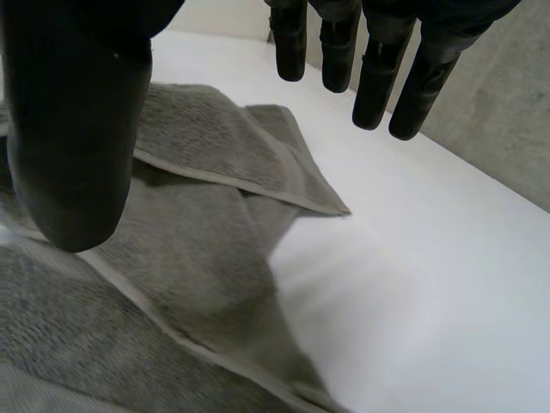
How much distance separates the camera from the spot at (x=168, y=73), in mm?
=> ~604 millimetres
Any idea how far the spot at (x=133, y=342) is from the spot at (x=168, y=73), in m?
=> ~0.518 metres
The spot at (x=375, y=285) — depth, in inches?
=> ~12.2 inches
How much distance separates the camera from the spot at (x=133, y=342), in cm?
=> ~20.9 centimetres
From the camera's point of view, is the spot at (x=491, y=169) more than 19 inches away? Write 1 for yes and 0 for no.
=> 1
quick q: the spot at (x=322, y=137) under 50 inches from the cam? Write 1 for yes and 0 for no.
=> 1
